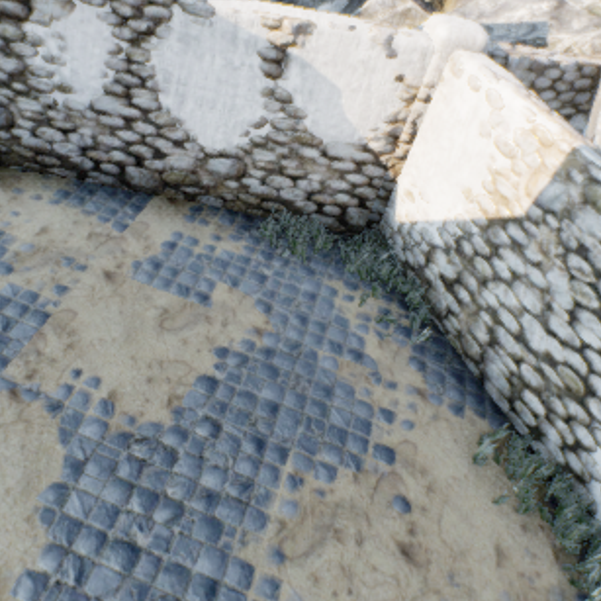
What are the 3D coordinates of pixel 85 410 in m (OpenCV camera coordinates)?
(-2.15, 1.06, 6.11)

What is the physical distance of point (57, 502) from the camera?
5.38 metres

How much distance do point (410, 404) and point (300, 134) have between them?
3.83 metres

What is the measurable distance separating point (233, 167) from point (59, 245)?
2.68 m

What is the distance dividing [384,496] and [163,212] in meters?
4.86

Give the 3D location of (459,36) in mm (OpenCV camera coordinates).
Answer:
(1910, -3269, 7667)

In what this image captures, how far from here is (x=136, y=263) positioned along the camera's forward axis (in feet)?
25.8

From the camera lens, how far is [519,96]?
7.05m

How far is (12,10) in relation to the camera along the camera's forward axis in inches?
282

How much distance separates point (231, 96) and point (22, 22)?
2.78 metres

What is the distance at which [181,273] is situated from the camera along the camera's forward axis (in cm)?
797

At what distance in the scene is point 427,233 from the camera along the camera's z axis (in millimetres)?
8543

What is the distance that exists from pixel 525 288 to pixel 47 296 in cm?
540

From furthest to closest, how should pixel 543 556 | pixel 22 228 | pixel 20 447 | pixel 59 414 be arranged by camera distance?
pixel 22 228, pixel 543 556, pixel 59 414, pixel 20 447

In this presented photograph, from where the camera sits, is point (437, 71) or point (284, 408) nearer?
point (284, 408)

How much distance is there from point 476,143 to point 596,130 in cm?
145

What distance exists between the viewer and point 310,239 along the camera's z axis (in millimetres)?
9269

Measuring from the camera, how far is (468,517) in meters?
6.50

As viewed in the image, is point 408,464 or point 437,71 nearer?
point 408,464

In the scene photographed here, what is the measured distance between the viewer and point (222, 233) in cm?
881

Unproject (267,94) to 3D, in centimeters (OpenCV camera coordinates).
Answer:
(-47, -275, 811)

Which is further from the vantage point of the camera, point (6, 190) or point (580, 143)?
point (6, 190)

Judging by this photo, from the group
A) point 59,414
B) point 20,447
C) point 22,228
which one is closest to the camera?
point 20,447
